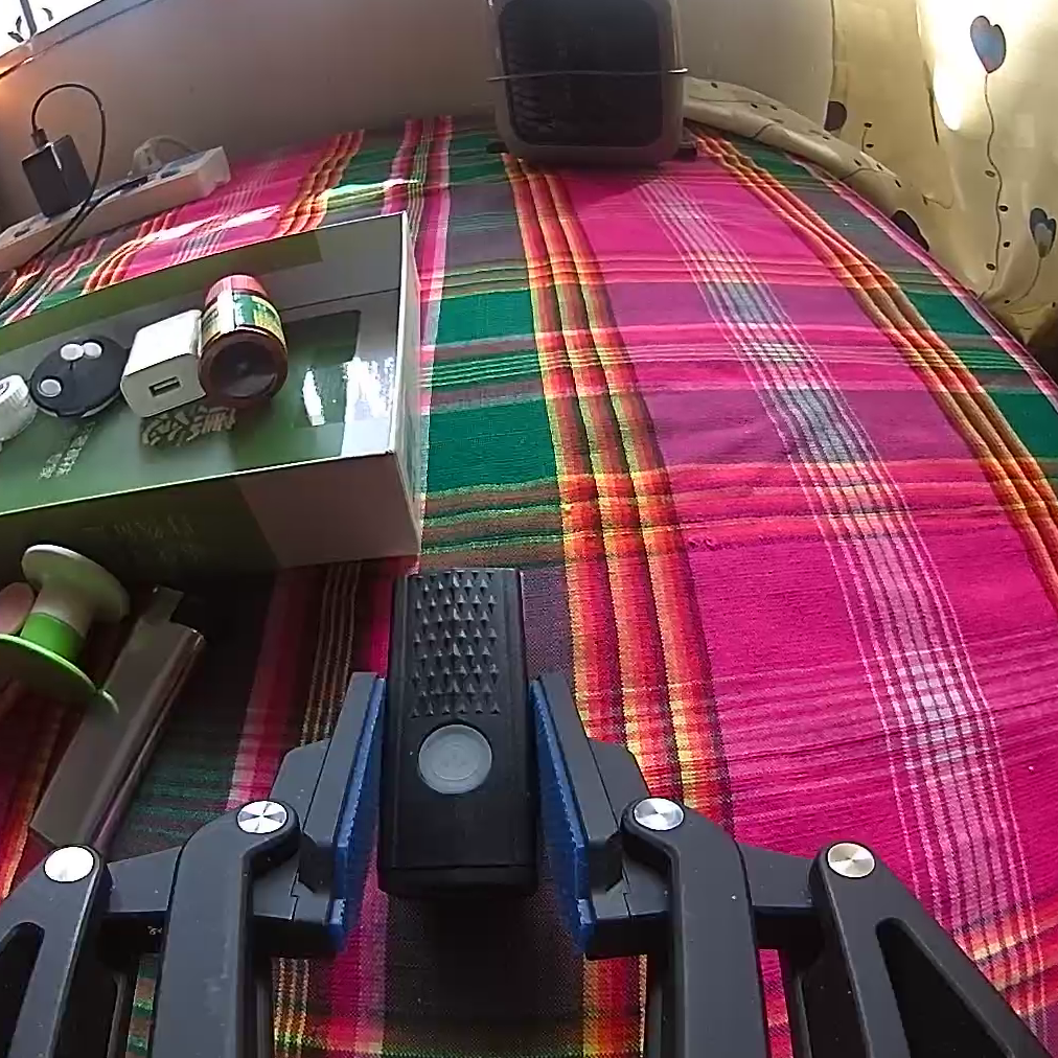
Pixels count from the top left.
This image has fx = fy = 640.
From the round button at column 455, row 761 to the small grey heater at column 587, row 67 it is 0.369 m.
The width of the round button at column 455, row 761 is 0.012 m.
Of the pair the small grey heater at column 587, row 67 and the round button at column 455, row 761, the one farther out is the small grey heater.
